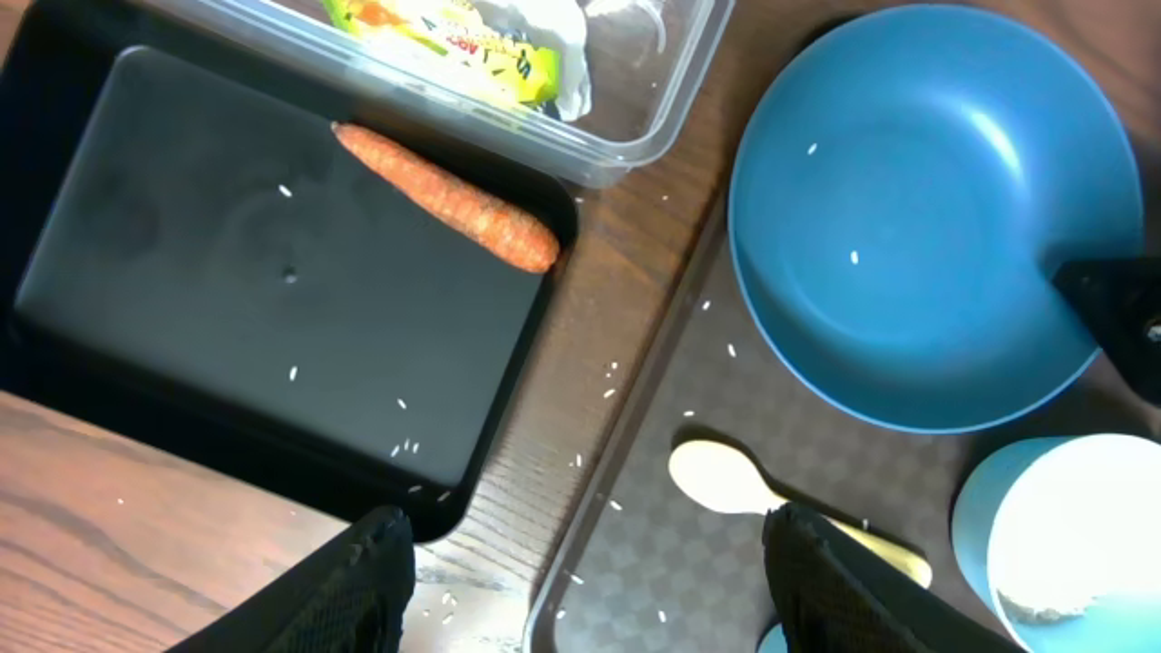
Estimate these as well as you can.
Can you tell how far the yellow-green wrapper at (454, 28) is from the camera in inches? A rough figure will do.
10
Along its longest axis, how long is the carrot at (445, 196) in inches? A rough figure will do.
5
